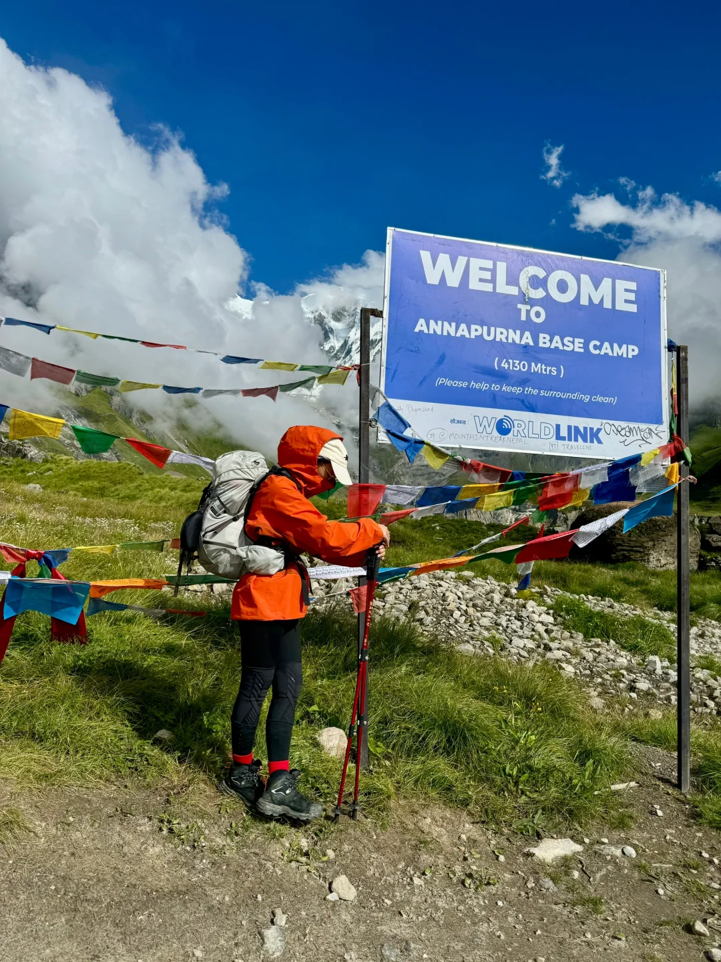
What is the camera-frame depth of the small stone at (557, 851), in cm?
453.5
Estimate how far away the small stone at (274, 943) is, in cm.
342.4
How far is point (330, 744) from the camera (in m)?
5.344
